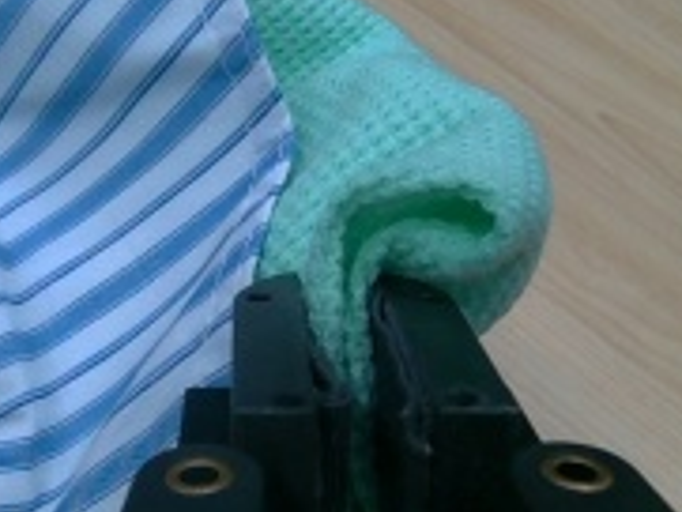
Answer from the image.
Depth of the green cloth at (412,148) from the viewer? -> 0.098 m
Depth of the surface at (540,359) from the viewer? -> 0.260 m
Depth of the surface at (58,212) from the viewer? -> 0.116 m
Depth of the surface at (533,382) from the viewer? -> 0.255 m
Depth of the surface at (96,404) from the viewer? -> 0.105 m
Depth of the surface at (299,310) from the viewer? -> 0.090 m
